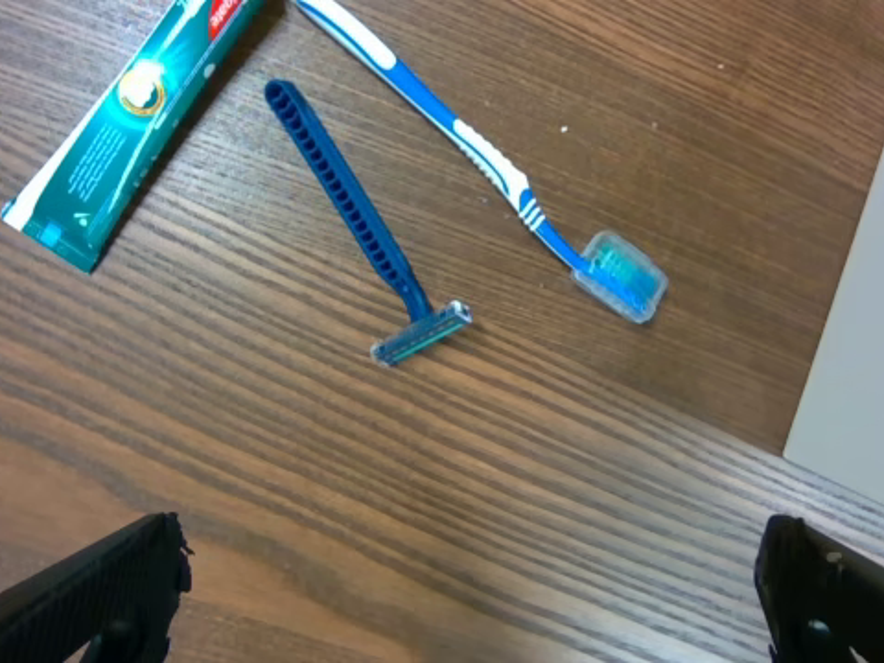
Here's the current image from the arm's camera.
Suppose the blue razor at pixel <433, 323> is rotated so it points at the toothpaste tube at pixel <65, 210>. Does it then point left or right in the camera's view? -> Left
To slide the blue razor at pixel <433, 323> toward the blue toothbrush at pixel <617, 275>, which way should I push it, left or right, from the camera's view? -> Right
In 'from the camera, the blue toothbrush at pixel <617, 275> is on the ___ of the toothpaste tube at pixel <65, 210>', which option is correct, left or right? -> Right
